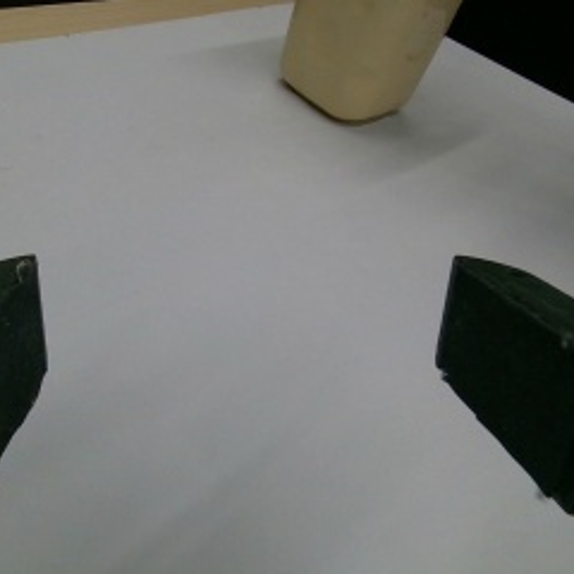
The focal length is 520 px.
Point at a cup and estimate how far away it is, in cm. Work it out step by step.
Position in the image: (359, 58)
Edges: (281, 60), (429, 60)
Size in the image = 429 - 281 = 148 px
Physical size ≈ 10.2 cm
Distance from the camera = focal length * physical size / size in the image = 520 * 10.2 / 148 = 35.8 cm
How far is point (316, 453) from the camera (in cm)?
19.2
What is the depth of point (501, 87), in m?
0.48
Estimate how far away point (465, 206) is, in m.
0.33
